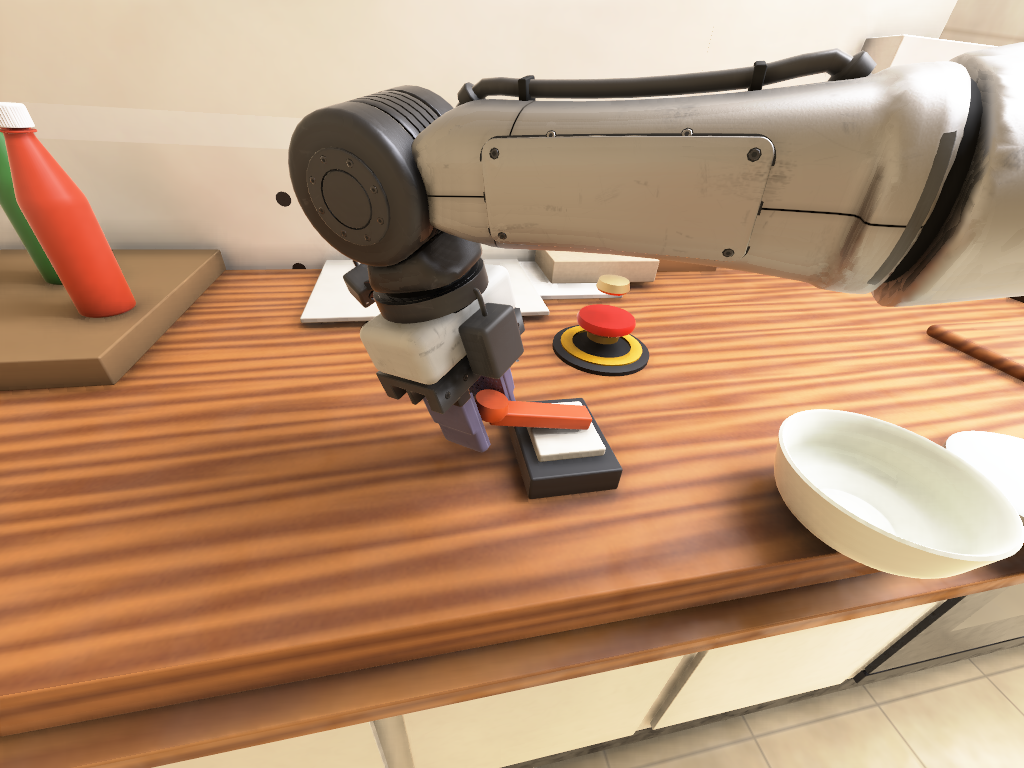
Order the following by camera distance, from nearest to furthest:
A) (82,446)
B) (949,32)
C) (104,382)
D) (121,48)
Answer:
(82,446), (104,382), (121,48), (949,32)

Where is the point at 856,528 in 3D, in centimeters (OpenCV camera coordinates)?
(19.9, 8.3, 24.5)

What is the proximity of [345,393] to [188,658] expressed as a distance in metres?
0.23

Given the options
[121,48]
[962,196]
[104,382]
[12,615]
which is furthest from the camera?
[121,48]

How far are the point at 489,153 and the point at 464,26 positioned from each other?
496 mm

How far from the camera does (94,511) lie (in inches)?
10.97

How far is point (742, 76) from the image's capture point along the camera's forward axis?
0.16 meters

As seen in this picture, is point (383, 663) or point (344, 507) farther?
point (344, 507)

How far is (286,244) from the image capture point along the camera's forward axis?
0.62 meters

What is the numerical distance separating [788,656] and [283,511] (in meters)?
0.87

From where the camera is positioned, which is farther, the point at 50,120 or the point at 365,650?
the point at 50,120

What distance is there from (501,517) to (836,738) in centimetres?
120.7

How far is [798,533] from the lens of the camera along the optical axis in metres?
0.30

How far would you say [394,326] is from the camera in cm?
24.2

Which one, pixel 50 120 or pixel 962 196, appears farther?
pixel 50 120

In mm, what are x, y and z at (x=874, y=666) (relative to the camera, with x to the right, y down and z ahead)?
(777, 605, 909)

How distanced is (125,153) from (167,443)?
1.446ft

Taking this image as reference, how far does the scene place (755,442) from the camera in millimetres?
379

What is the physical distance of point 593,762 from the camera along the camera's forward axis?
888 millimetres

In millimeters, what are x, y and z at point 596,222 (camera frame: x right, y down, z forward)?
(35, -67, 175)

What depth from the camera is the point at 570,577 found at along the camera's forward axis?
26.2cm

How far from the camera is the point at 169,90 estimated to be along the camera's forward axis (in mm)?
503

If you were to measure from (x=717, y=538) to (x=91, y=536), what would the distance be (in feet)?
1.32
